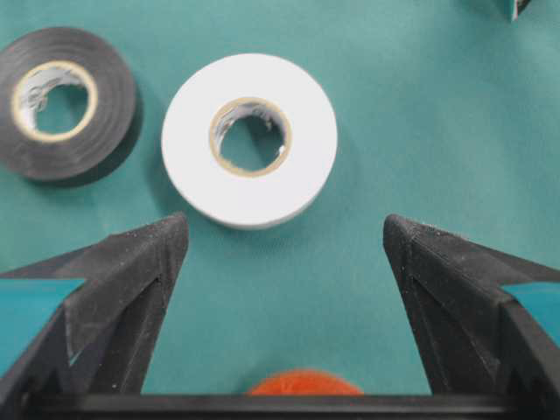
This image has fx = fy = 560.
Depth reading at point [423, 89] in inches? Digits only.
10.5
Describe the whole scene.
A white roll of tape lies flat on a green surface, with a dark roll to its left. Two dark gripper fingers reach in from the lower left and right, joined by a dark bar along the bottom. Part of a red-orange object shows just above that bar, and a small piece of something dark is at the top right.
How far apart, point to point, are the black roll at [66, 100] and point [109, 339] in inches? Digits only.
6.5
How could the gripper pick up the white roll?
Open the fingers wide enough to fit around its outer edge, then close them gently and lift.
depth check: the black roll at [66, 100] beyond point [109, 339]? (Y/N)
Y
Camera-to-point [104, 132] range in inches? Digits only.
9.6
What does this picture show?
It shows rolls of tape lying on a green surface, seen from between the two dark fingers of a gripper.
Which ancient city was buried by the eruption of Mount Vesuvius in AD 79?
Pompeii was buried by that eruption, along with nearby towns such as Herculaneum.
